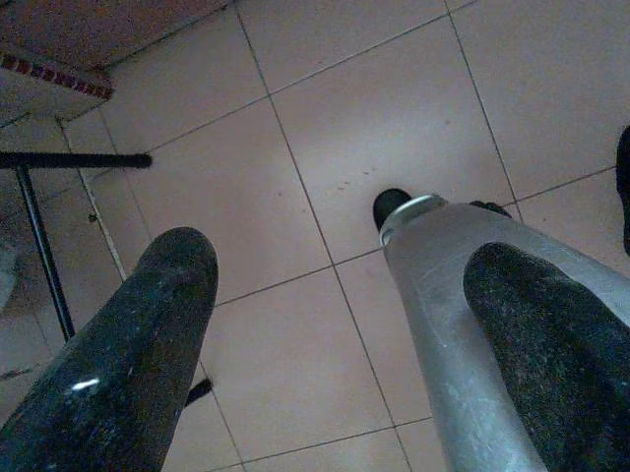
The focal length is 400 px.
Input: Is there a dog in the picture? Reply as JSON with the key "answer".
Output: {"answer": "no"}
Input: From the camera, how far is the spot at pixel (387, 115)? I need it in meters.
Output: 0.584m
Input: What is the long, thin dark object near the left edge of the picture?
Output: black metal bars, like a stand or frame
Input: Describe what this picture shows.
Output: A camera looks down at a pale tiled floor, with two dark gripper fingers in the foreground, a scratched silver cylinder-like object by the right one, and black bars on the left.
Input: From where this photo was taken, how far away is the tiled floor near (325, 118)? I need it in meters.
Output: 0.600m
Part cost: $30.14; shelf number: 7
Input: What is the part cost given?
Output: The part cost is $30.14.
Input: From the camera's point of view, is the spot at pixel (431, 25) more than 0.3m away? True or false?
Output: true
